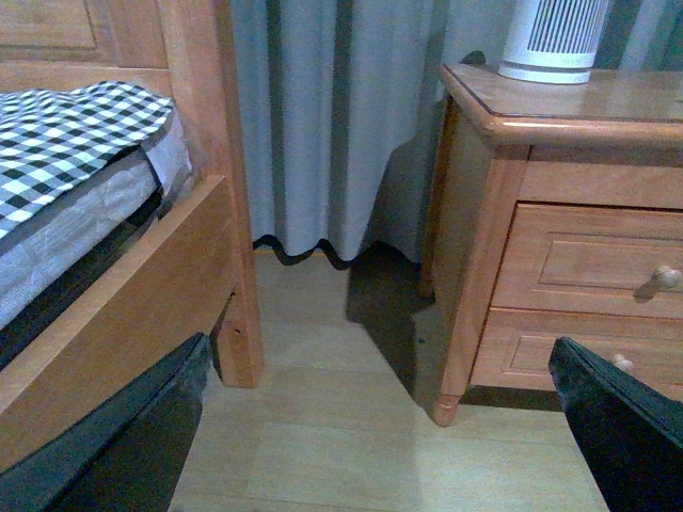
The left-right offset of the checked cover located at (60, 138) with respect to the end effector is 22 cm to the left.
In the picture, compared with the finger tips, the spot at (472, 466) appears lower.
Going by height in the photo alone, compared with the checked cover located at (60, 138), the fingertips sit lower.
